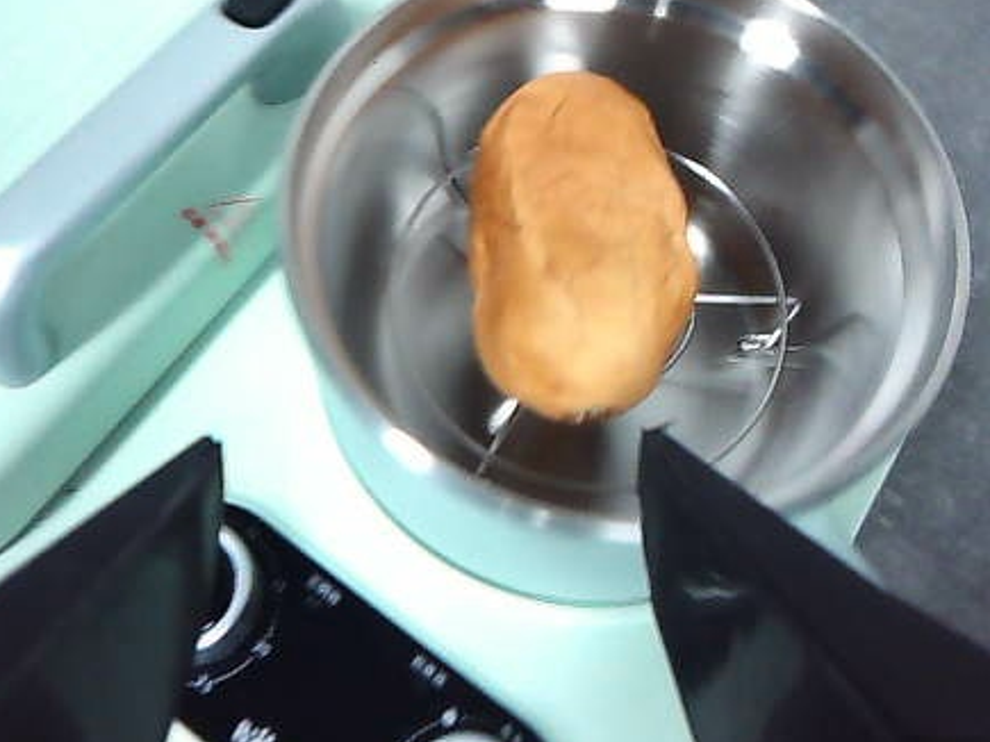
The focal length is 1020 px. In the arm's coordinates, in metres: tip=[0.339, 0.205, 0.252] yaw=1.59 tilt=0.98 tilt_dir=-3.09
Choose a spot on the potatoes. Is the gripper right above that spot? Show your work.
Potatoes: at (581, 242)
Where the gripper would land: (458, 715)
Gap right in the picture: about 0.031 m
Gap up in the picture: about 0.084 m
Picture right, in the arm's axes = (cos(yaw), sin(yaw)) = (cos(1.59), sin(1.59)) = (-0.019, 1.000)
Picture up, in the arm's axes = (-sin(yaw), cos(yaw)) = (-1.000, -0.019)
Move = gap right * picture right + gap up * picture up = 0.031 * (-0.019, 1.000) + 0.084 * (-1.000, -0.019) = (-0.085, 0.029) m
Target = tip + move = (0.339, 0.205) + (-0.085, 0.029) = (0.254, 0.234) m
Distance to move = sqrt((-0.085)^2 + 0.029^2) = 0.090 m
Lined up (within 0.02 m)? 0.090 >= 0.02, so no
